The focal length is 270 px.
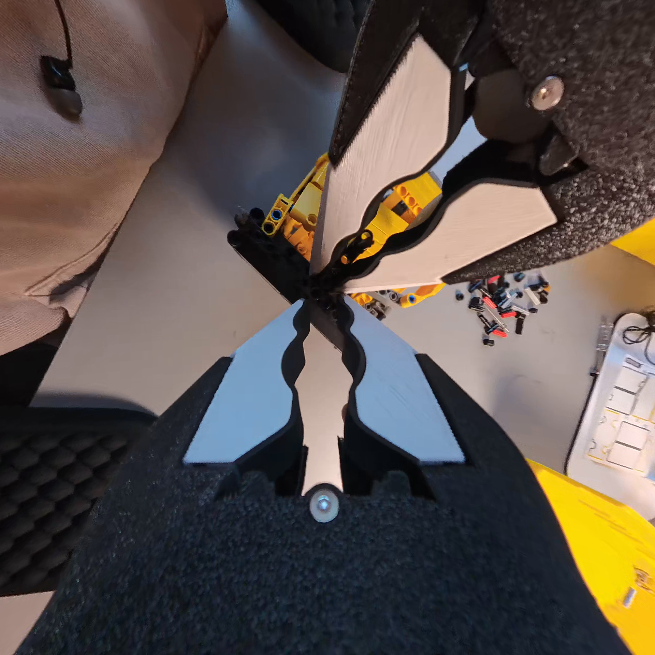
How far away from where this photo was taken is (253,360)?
0.304 feet

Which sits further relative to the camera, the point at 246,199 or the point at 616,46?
the point at 246,199

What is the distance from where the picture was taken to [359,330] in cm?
10.8

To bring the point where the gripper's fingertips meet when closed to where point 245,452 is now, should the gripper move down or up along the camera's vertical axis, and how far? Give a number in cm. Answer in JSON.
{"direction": "down", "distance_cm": 4.4}

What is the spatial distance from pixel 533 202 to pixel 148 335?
25.6cm

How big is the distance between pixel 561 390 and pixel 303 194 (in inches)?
14.13

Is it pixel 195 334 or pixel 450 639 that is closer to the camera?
pixel 450 639

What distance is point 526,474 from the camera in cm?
6.1

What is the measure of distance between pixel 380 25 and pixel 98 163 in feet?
0.609

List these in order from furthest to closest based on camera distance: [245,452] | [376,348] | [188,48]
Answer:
[188,48] → [376,348] → [245,452]

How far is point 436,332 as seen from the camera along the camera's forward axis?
0.282 meters

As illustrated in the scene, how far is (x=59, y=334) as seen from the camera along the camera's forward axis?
0.727 ft

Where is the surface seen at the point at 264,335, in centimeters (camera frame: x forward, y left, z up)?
(10.4, 2.4, -0.3)

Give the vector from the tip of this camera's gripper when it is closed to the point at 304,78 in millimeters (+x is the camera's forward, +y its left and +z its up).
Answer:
(97, 21, 212)

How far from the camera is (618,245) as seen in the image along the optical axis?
0.324m

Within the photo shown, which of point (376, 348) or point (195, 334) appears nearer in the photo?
point (376, 348)

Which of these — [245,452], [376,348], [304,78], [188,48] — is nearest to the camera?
[245,452]

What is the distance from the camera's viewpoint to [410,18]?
6.8cm

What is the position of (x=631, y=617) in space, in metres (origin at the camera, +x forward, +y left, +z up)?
(0.327, -0.361, -0.345)

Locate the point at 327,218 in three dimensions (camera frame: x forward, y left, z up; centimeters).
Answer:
(11.5, 0.0, 4.5)

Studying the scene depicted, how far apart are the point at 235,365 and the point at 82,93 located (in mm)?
180

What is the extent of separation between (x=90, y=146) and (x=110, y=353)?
14.3 cm

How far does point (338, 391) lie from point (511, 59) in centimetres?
23.4

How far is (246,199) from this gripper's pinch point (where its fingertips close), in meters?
0.149

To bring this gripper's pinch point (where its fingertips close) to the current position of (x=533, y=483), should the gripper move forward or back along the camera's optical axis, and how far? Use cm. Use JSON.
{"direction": "back", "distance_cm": 9.4}

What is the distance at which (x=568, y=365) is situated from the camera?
318mm

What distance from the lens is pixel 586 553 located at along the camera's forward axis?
31.8 cm
